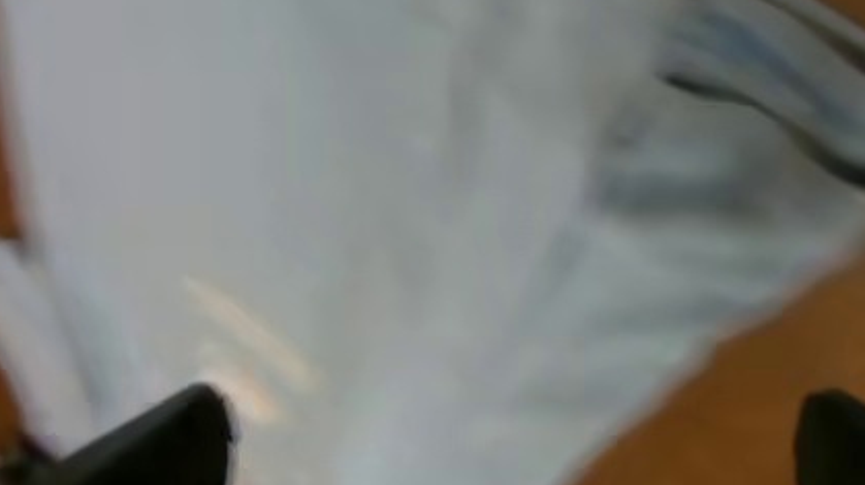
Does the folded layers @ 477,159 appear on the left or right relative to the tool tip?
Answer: Left.
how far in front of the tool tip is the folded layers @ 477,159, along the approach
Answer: ~0.11 meters.
